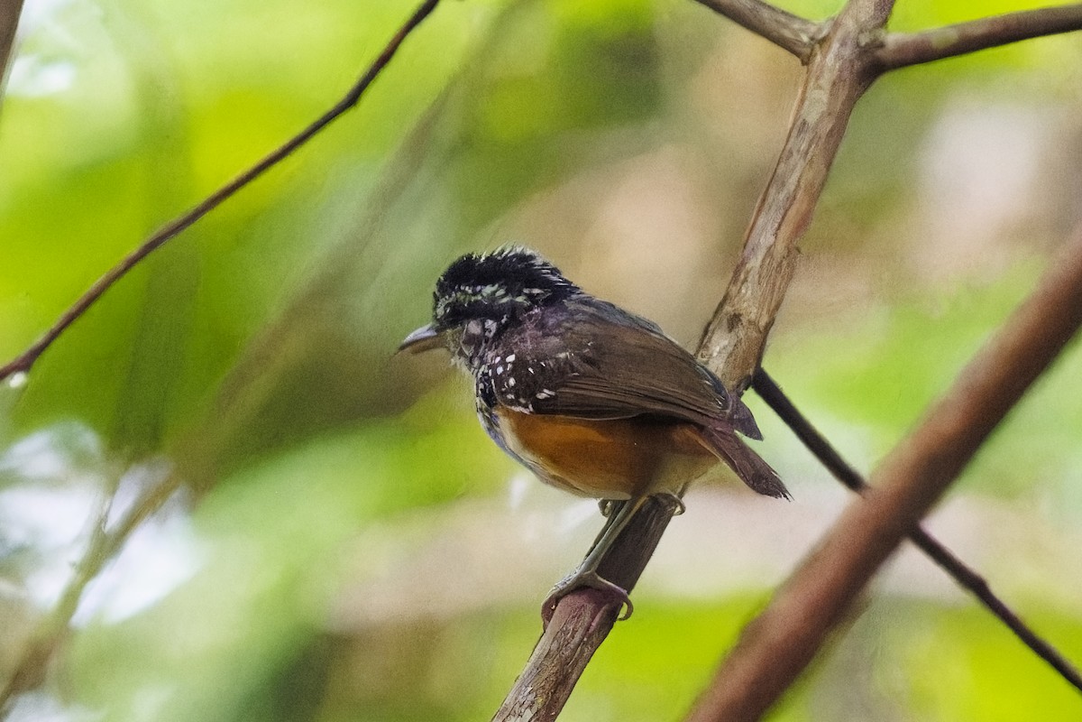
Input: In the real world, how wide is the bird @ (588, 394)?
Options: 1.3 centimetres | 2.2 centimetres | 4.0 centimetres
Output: 4.0 centimetres
